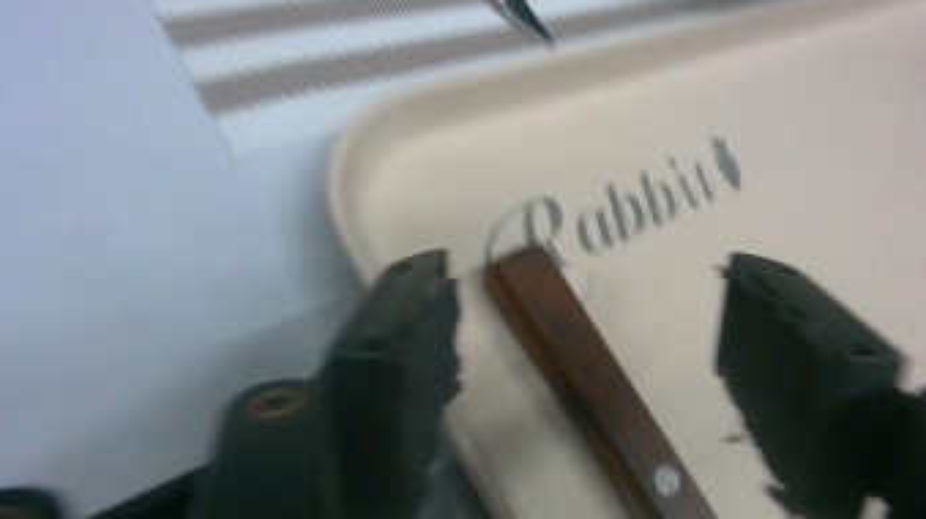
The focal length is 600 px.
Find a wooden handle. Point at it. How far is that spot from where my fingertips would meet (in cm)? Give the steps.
Where the fingertips would meet: pixel (583, 318), depth ≈ 11.4 cm
Wooden handle: pixel (534, 299), depth ≈ 13.7 cm
Forward = object depth - fingertip depth = 13.7 - 11.4 = 2.3 cm
Right of the fingertips ≈ -0.9 cm
Down from the fingertips ≈ -0.3 cm
Distance = √(forward² + right² + down²) = √(2.3² + (-0.9)² + (-0.3)²) = 2.5 cm
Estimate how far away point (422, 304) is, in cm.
8.3
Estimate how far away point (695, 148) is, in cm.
19.1
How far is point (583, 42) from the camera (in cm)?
20.2
